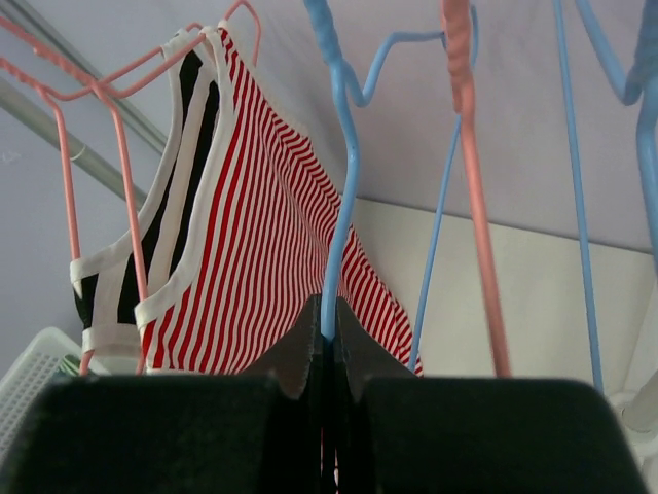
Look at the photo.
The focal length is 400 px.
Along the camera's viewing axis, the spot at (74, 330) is 80.5 cm out.
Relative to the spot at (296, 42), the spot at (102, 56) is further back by 22.0 cm.
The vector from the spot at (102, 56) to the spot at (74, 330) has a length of 52.4 cm.
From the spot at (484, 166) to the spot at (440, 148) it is 5.6 cm.
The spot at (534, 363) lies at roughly 46.8 cm from the camera.
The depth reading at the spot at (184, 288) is 25.0 cm.
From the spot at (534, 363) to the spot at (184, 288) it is 40.8 cm.
